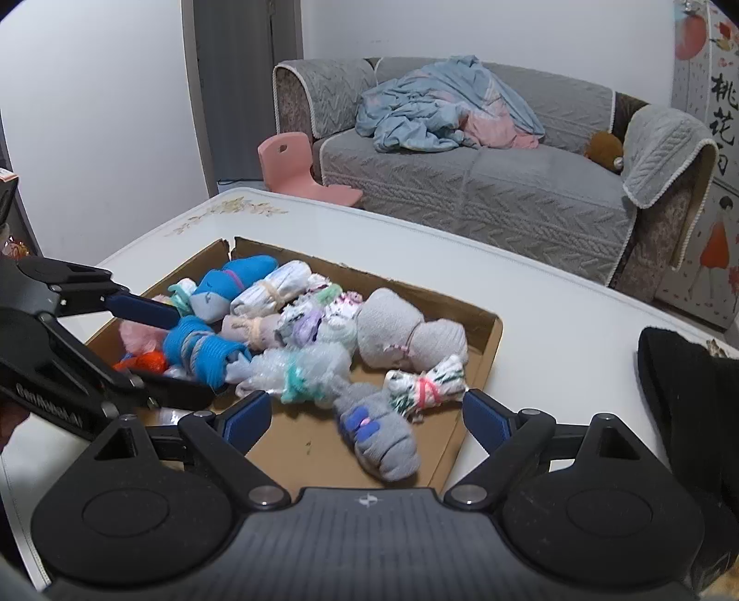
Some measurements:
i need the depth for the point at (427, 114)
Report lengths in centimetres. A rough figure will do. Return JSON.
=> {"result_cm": 109}
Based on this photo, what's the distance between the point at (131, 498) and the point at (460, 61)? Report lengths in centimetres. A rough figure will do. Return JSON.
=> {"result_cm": 170}
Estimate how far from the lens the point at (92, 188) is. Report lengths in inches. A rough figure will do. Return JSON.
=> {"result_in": 37}
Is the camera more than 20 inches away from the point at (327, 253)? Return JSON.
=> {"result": false}
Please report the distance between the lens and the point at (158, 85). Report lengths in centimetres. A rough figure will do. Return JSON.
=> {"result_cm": 98}
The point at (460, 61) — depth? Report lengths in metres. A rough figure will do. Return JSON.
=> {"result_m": 1.19}
